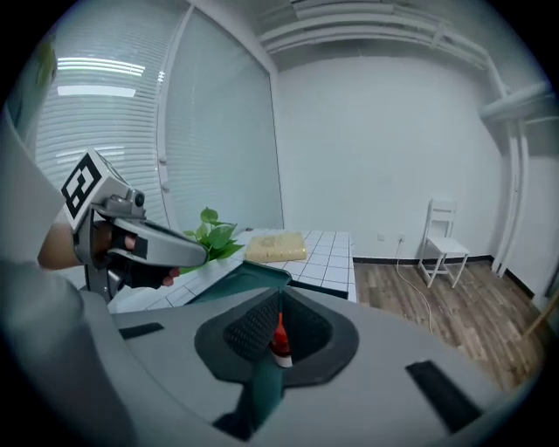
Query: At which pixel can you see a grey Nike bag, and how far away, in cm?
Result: not in frame
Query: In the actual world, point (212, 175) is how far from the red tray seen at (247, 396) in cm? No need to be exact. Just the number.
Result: red tray not visible
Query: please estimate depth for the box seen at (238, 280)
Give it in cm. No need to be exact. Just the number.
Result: 27
